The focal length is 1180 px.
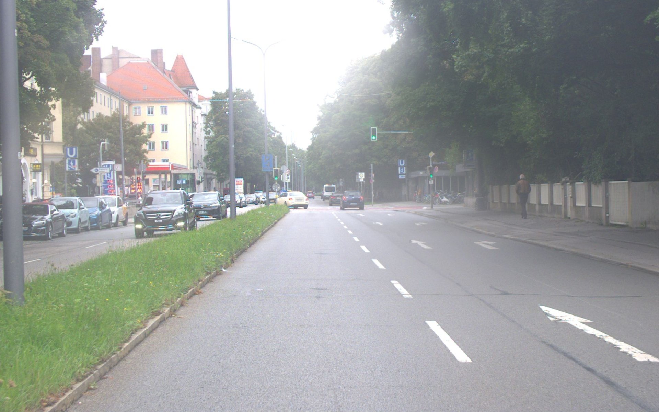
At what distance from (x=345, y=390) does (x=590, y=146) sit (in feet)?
141

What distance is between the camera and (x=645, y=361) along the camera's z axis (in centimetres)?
1054

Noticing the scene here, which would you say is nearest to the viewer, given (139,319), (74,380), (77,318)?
(74,380)

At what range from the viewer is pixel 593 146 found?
166ft

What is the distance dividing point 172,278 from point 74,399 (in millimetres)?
6964

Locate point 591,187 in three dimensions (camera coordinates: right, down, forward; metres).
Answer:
(10.23, -0.53, 45.60)

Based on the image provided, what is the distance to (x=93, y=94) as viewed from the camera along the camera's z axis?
51.9 m

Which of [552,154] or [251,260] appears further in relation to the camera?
[552,154]

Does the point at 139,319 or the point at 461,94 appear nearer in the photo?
the point at 139,319

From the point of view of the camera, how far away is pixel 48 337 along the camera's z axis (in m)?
8.90

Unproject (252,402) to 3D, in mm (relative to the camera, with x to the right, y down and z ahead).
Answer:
(-545, 1452, 8573)

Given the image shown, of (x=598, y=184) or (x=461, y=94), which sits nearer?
(x=598, y=184)

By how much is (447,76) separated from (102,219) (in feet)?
63.6

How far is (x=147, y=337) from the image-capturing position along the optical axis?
11410 millimetres

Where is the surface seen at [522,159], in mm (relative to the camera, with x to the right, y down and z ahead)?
(9660, -2079, 58278)

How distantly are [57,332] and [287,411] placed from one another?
2.01 metres

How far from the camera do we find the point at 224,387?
902 cm

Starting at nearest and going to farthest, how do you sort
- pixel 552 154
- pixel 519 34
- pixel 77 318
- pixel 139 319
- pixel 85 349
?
pixel 85 349 → pixel 77 318 → pixel 139 319 → pixel 519 34 → pixel 552 154

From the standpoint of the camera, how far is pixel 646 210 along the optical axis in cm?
3732

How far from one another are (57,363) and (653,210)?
30746 mm

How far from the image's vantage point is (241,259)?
78.0 ft

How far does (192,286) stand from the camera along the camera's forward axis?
15.5 m

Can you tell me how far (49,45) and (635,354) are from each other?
3433 centimetres
